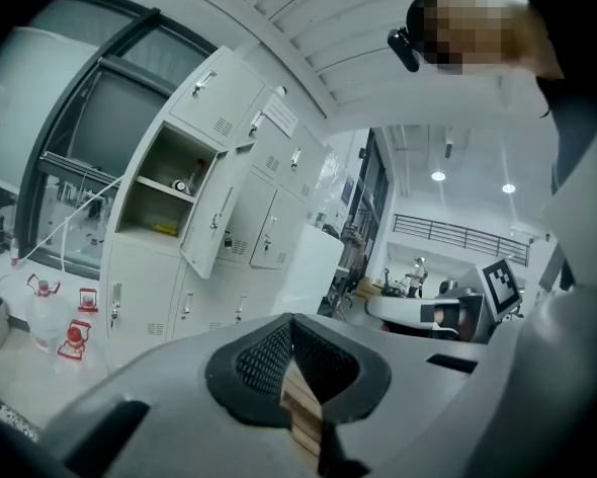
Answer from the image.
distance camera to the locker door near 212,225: 40.2 cm
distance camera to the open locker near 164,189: 44.2 cm
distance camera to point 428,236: 509.9 cm
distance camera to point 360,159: 255.5 cm
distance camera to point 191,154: 64.1 cm
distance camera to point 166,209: 68.4 cm
